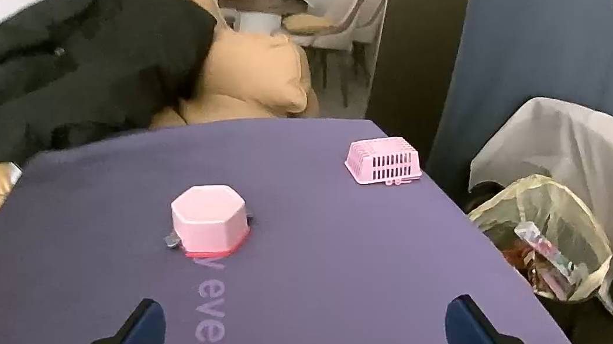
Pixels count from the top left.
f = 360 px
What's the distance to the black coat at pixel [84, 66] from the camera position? 47.8 cm.
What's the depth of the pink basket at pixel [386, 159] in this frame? 39.7 cm.
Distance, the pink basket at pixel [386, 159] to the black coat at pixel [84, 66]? 49.3 cm.
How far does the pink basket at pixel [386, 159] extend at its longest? 8.7 cm.
